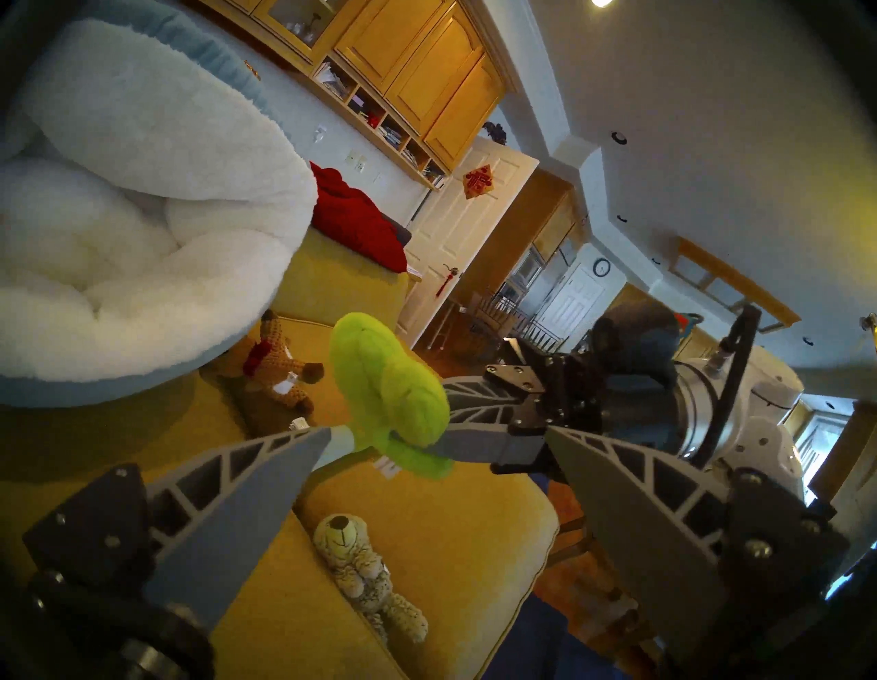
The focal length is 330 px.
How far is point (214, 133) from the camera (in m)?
0.274
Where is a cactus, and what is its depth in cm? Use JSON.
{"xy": [388, 389], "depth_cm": 14.1}
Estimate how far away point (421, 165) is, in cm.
239.9
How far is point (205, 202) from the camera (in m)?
0.370
